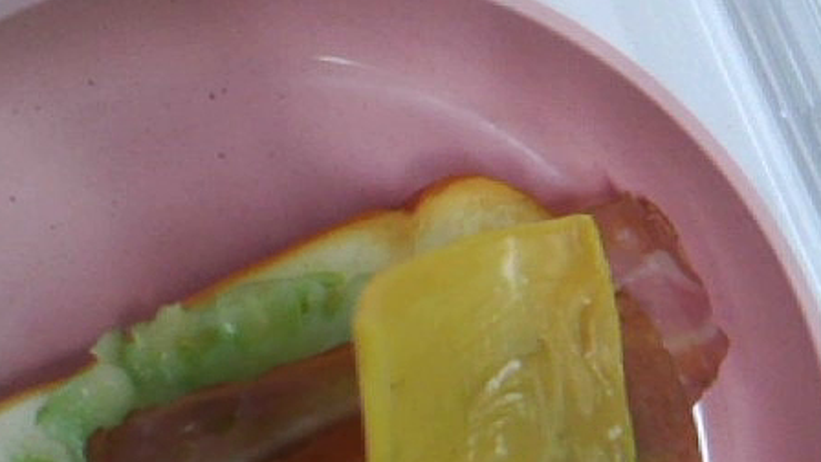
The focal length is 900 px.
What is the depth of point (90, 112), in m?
0.163
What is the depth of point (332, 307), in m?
0.154
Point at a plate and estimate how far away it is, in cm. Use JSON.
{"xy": [105, 140], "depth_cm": 16.5}
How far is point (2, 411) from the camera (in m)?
0.144
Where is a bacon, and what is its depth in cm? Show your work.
Pixel: (645, 255)
Edges: (616, 198), (709, 383)
Span in the image = √((709 - 616)² + (383 - 198)²) = 207 px
Physical span ≈ 4.1 cm
Depth = focal length · physical span / span in the image = 900 · 4.1 / 207 = 17.8 cm
